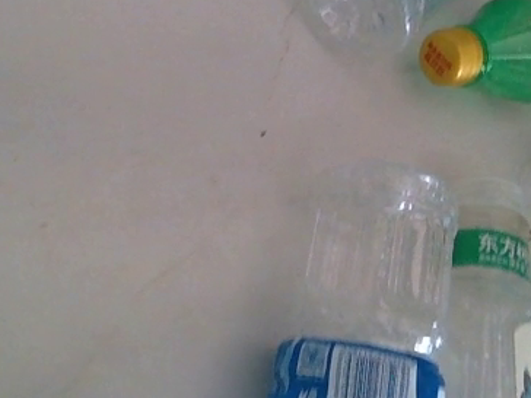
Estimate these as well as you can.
How far the fingers are from the green bottle at 530,45?
(A) 25.2 centimetres
(B) 36.9 centimetres
A
From the camera, how far is the green label at 477,248?
(A) 13.9 centimetres
(B) 25.4 centimetres
B
Sideways move to line up with the green label at 477,248, please.
(A) 9.1 centimetres left
(B) 9.1 centimetres right
B
